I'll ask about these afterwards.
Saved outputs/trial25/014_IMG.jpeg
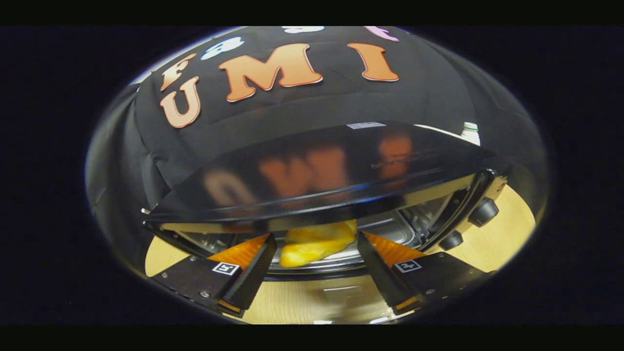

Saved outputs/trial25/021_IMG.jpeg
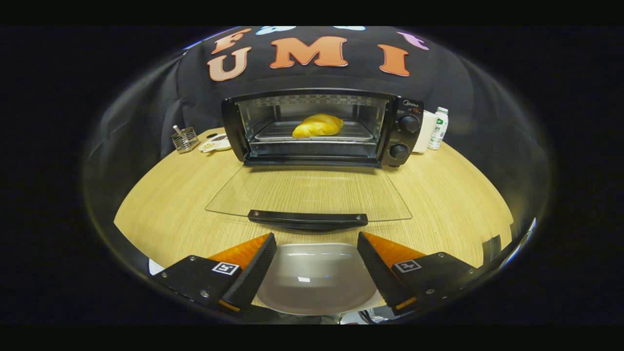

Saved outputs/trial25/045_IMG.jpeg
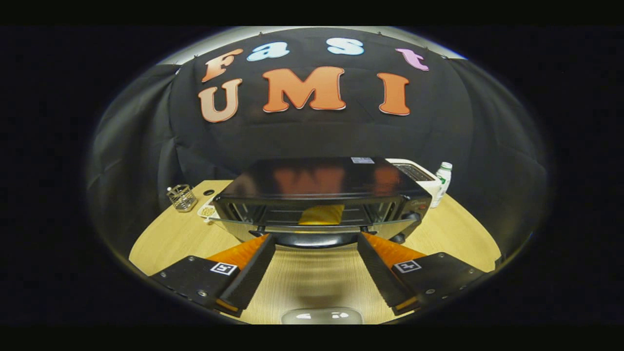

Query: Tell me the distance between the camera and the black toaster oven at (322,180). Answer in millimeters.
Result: The distance from the camera to the black toaster oven at (322,180) is 290mm.
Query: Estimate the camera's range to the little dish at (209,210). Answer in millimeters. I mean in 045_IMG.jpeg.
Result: The depth of the little dish at (209,210) is 499mm.
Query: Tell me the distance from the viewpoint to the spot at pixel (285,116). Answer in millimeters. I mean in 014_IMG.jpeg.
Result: In camera coordinates, the spot at pixel (285,116) has a depth of 643mm.
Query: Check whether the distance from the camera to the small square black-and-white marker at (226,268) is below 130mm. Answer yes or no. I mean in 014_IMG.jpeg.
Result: Yes
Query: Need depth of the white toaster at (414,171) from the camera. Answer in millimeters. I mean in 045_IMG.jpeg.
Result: The range from the camera to the white toaster at (414,171) is 456mm.
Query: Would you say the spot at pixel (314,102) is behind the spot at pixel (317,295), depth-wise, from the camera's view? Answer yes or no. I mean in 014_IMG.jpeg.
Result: Yes
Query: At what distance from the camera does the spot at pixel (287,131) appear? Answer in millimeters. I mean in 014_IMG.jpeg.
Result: The spot at pixel (287,131) appears at a camera distance of 689mm.
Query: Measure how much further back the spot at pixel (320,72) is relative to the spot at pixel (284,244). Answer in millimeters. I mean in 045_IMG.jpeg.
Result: Relative to the camera, the spot at pixel (320,72) is deeper than the spot at pixel (284,244) by 453mm.
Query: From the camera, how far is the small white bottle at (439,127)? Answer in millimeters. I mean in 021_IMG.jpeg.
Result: The camera is separated from the small white bottle at (439,127) by 403mm.
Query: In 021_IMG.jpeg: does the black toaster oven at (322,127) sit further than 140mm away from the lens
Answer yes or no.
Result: Yes
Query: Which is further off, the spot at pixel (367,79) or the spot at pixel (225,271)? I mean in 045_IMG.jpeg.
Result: Ranking the spot at pixel (367,79) and the spot at pixel (225,271) by depth, the farther comes out as the spot at pixel (367,79).
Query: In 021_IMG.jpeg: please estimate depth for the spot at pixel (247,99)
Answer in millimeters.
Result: The picture puts the spot at pixel (247,99) at a depth of 234mm.
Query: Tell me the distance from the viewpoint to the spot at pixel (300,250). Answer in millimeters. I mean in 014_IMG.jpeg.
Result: The estimated depth of the spot at pixel (300,250) from the camera is 158mm.
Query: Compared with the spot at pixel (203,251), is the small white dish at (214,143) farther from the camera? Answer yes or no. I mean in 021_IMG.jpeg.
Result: Yes
